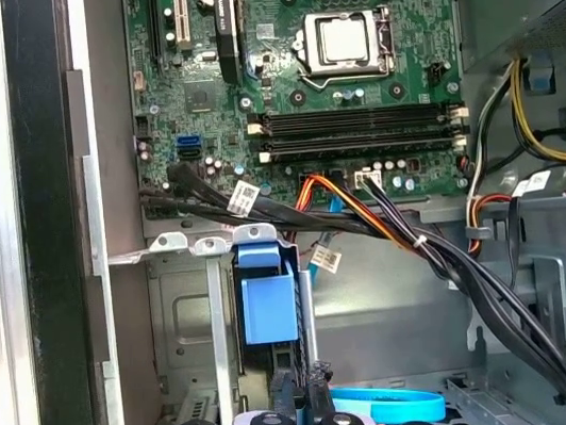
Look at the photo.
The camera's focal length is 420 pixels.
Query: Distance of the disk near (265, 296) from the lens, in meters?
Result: 0.168
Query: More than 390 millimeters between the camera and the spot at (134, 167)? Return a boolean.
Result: False
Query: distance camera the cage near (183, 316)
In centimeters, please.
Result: 31.5
